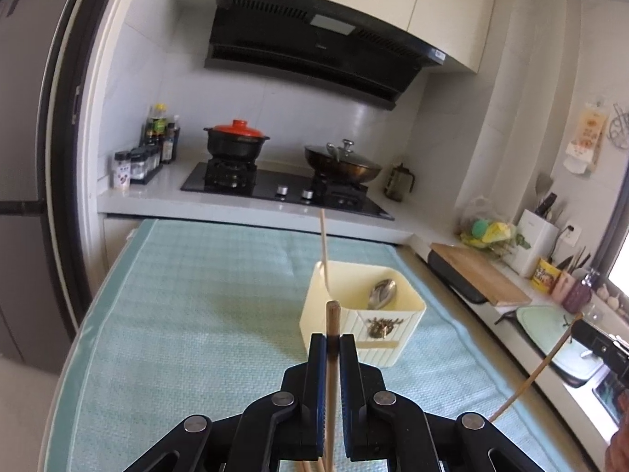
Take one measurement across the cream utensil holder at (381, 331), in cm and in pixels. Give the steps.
True span ≈ 17.8 cm
Opposite edges: (305, 299), (417, 325)
Span in pixels = √((417 - 305)² + (325 - 299)²) = 115 px
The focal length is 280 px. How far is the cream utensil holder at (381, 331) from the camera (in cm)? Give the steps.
Distance from the camera = focal length × true span / span in pixels = 280 × 17.8 / 115 = 43.3 cm
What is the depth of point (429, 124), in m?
1.205
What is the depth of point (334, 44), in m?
0.866
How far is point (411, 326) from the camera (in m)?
0.414
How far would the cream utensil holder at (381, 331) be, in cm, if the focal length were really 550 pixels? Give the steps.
Distance from the camera = focal length × true span / span in pixels = 550 × 17.8 / 115 = 85.1 cm
